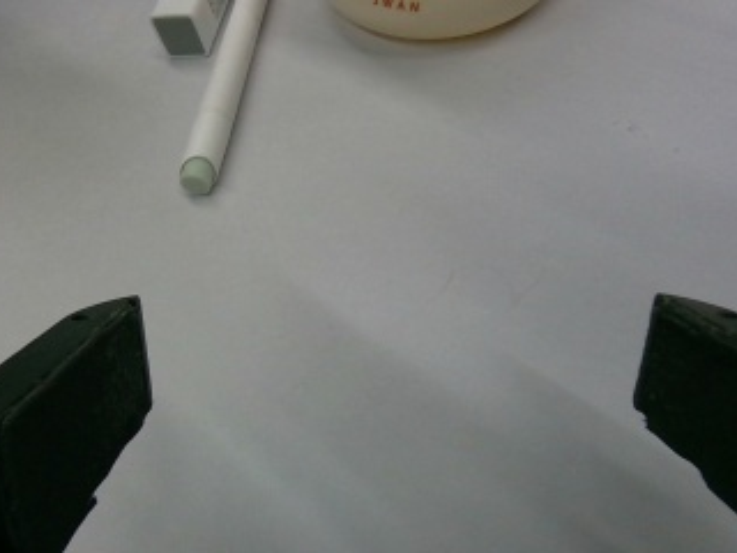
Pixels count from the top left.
- Compute the depth of the white pen in camera coordinates.
- The scene depth at the white pen is 17.7 cm.
- Does this frame include the white block? Answer yes or no.
- Yes
- How far does the camera sit from the white tabletop near column 457, row 231?
- The z-distance from the camera to the white tabletop near column 457, row 231 is 15.0 cm.
